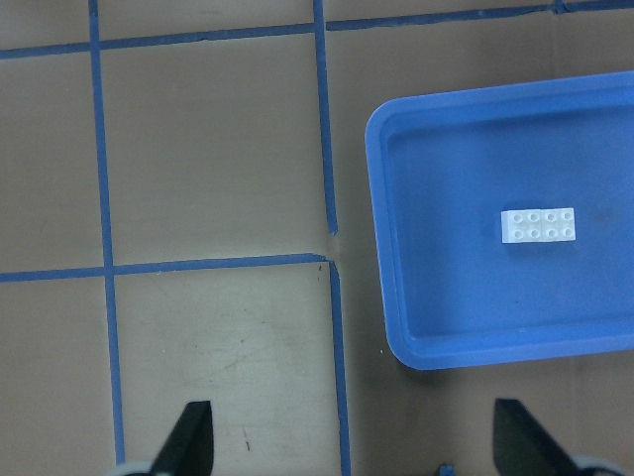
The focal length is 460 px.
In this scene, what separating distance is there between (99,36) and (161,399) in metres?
0.393

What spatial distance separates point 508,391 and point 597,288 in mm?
140

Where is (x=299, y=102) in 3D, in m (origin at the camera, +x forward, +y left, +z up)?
(0.481, 0.021, 0.144)

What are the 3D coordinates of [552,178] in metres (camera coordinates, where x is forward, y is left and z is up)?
(0.471, -0.239, 0.064)

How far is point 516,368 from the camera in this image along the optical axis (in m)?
0.474

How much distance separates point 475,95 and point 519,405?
1.212 ft

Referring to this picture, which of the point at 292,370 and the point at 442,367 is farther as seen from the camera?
the point at 292,370

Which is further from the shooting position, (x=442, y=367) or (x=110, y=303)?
(x=110, y=303)

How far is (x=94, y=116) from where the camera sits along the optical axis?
49.0 cm

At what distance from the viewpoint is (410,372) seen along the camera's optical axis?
47.8 cm

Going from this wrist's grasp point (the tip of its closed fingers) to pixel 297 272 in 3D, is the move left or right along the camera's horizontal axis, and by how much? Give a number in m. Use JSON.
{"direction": "left", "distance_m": 0.035}

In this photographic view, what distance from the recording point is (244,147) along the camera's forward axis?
48.4cm

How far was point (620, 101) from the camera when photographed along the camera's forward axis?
0.463 m

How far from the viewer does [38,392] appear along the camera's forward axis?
494mm

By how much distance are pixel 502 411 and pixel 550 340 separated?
1.178 feet

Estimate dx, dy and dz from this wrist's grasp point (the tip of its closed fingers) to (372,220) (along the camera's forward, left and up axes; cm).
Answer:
(31.8, -4.3, 7.8)

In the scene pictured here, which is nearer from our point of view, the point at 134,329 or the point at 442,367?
the point at 442,367

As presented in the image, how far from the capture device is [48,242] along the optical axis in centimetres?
49.3

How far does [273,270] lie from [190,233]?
9.7 centimetres

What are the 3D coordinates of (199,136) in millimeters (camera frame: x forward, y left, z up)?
(486, 127, 109)

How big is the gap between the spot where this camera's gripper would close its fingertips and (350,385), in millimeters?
335

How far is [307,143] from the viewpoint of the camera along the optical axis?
481 millimetres

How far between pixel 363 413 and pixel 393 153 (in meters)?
0.273

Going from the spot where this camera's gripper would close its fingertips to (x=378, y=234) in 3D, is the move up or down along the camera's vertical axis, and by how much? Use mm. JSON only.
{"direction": "up", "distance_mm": 63}

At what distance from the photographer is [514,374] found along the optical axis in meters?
0.474
